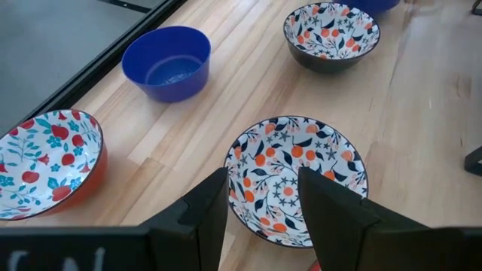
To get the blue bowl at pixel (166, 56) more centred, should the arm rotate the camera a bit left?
Yes.
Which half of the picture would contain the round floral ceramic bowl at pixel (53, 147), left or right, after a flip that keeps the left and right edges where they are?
Left.
